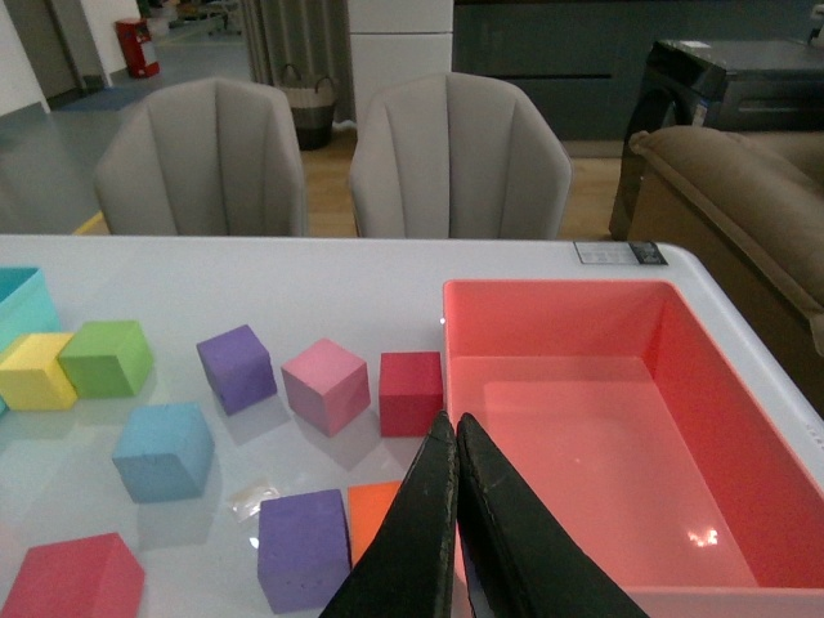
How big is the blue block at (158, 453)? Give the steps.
Physical size ≈ 8.8 cm
Edges: (112, 457), (212, 449)
Apparent size = √((212 − 112)² + (457 − 449)²) = 100 px
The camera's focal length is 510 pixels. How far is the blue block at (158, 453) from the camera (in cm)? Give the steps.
Distance from the camera = focal length × physical size ÷ apparent size = 510 × 8.8 ÷ 100 = 44.9 cm
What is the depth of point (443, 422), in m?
0.095
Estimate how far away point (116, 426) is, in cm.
52.8
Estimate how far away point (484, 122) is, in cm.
106.8
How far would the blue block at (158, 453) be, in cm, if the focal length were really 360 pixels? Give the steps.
Distance from the camera = focal length × physical size ÷ apparent size = 360 × 8.8 ÷ 100 = 31.7 cm
